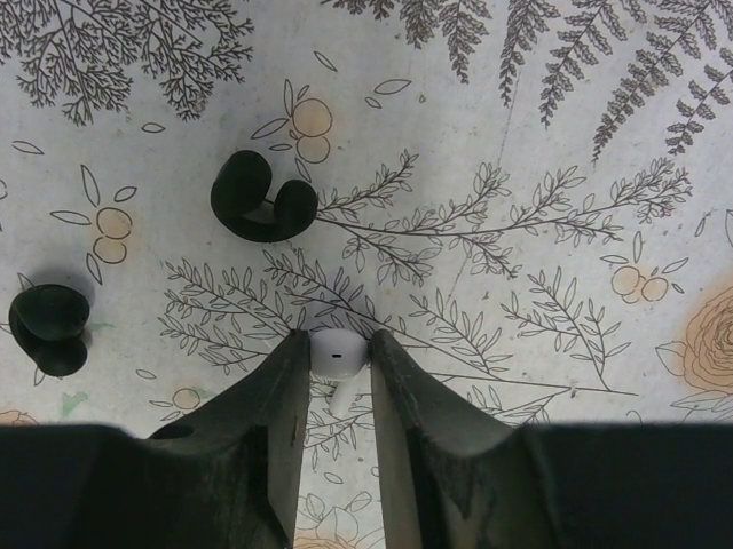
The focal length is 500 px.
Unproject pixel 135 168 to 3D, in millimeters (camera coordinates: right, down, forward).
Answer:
(-61, -28, 128)

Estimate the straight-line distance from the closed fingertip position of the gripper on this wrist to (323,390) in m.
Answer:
0.02

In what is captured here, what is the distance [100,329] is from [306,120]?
0.09 m

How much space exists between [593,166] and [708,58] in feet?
0.12

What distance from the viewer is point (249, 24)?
0.391 feet

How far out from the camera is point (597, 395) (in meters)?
0.17

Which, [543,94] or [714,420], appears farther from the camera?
[714,420]

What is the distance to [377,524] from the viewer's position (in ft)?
0.59

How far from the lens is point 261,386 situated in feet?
0.32

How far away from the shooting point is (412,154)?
0.13 metres

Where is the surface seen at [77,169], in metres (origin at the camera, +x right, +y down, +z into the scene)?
(-0.076, -0.028, 0.126)

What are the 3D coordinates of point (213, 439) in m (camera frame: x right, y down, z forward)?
(-0.022, 0.024, 0.069)

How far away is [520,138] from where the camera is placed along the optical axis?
136mm

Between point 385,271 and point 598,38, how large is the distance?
8.2 cm

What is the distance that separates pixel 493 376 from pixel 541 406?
2.2 centimetres

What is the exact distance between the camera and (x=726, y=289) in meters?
0.16

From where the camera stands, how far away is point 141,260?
0.14 meters

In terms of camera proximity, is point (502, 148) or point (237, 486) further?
point (502, 148)

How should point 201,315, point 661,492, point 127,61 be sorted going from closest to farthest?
point 661,492 → point 127,61 → point 201,315

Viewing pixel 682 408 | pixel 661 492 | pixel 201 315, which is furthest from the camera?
pixel 682 408

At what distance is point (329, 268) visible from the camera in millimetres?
143

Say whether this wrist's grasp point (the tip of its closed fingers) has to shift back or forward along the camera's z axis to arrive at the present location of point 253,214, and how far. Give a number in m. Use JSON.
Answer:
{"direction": "back", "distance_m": 0.020}

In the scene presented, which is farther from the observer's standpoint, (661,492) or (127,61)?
(127,61)

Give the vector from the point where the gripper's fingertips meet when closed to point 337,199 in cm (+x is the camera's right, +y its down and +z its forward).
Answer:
(0.0, -4.1, -1.3)

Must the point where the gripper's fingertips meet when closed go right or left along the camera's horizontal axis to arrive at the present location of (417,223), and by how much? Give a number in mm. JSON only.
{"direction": "right", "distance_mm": 22}

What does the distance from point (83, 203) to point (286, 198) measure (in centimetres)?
5.6

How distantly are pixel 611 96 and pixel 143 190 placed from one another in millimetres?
127
